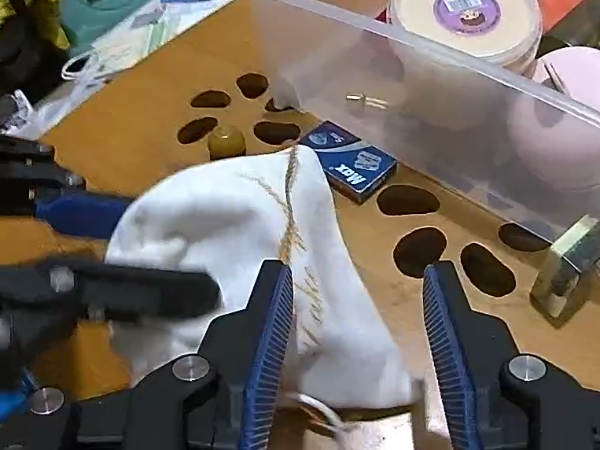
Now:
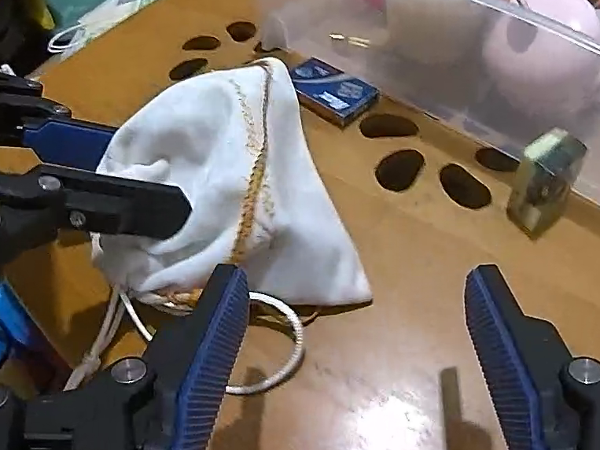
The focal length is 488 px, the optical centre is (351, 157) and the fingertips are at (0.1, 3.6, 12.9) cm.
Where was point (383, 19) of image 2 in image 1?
[399, 74]
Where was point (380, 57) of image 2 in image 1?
[398, 120]
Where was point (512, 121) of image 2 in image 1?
[536, 194]
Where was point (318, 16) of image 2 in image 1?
[331, 70]
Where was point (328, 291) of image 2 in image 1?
[373, 395]
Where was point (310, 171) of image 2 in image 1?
[350, 272]
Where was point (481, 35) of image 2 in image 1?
[505, 103]
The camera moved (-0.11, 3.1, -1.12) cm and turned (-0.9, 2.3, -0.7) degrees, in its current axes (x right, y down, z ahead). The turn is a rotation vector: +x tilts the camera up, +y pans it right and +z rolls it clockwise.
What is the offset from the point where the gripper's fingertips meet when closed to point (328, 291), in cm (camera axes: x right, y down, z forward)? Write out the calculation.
In image 1: (373, 395)
Lens distortion: too large to triangulate
Depth by eye ≈ 16.5 cm
Right of the camera ≈ -0.8 cm
Down from the camera ≈ 4.7 cm
Offset = (right, down, depth) − fingertips = (-0.8, 4.7, 16.5) − (0.1, 3.6, 12.9) = (-0.9, 1.1, 3.6) cm
Between the fingers? no
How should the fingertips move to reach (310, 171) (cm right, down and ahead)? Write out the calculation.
In image 1: (350, 272)
Lens distortion: small
With the camera's turn undone = (350, 272) rotated by (0.9, -2.3, 0.7) degrees = (329, 264)
Parallax in y = 264 − 171 = 93 px
Pixels from centre = 264 − 157 = 107 px
Depth = (focal length × move down − pixels from centre × move ahead) ÷ parallax = (488 × 3.1 − 107 × (-1.12)) ÷ 93 = (1512.8 − (-119.84)) ÷ 93 = 1632.64 ÷ 93 = 17.6 cm
Right of the camera = (x − centre x) × depth ÷ focal length = (310 − 351) × 17.6 ÷ 488 = -1.5 cm
Down from the camera = (y − centre y) × depth ÷ focal length = (171 − 157) × 17.6 ÷ 488 = 0.5 cm
Offset = (right, down, depth) − fingertips = (-1.5, 0.5, 17.6) − (0.1, 3.6, 12.9) = (-1.6, -3.1, 4.7) cm
Between the fingers? no
